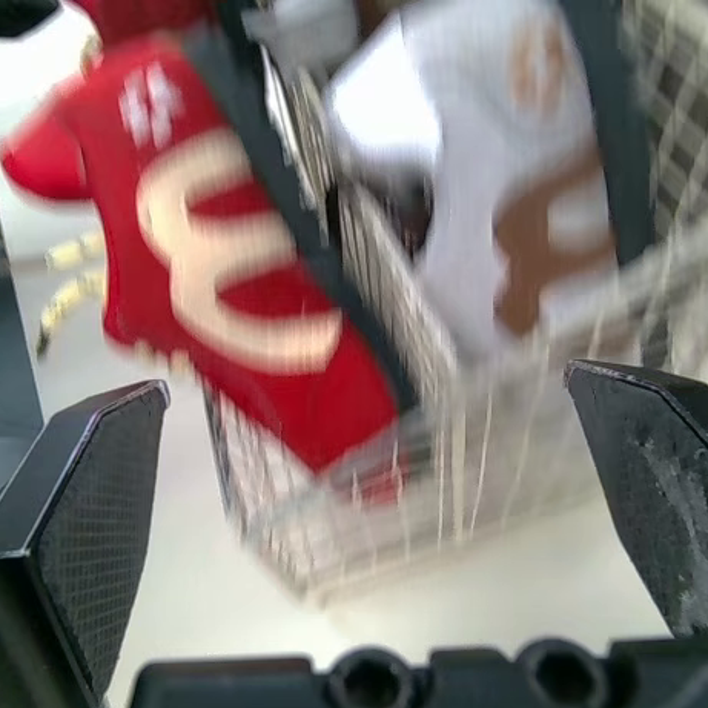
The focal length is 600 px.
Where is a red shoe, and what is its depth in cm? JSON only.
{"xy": [224, 277], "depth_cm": 15.8}
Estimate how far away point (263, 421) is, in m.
0.185
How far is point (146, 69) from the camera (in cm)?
15.0
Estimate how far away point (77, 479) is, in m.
0.068
